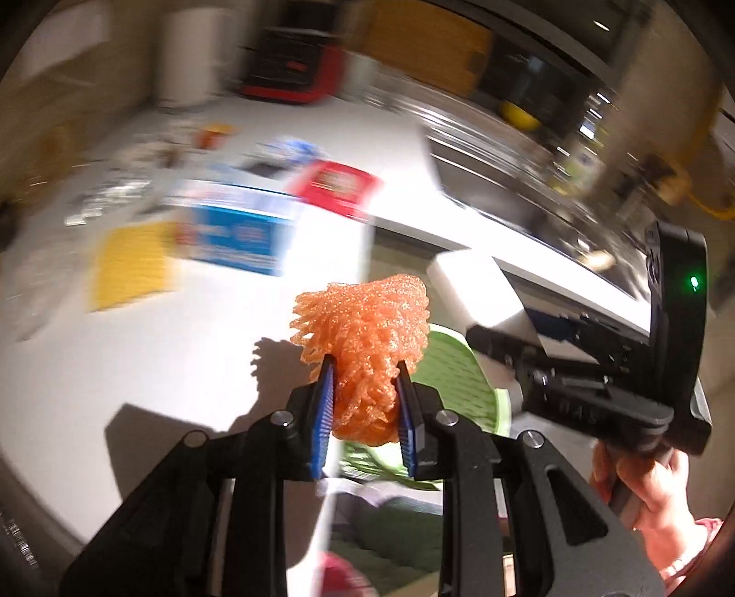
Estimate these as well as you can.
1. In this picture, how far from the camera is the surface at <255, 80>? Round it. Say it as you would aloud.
eighteen inches
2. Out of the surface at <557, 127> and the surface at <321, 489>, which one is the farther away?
the surface at <557, 127>
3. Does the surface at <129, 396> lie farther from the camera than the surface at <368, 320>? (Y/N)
Y
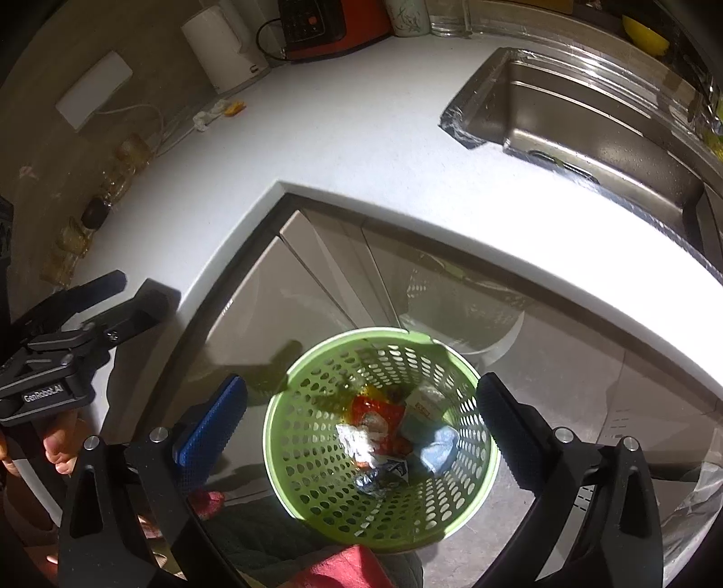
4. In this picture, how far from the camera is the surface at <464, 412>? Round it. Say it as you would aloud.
fourteen inches
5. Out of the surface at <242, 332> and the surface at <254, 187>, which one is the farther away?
the surface at <242, 332>
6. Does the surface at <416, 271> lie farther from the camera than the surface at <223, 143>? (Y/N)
N
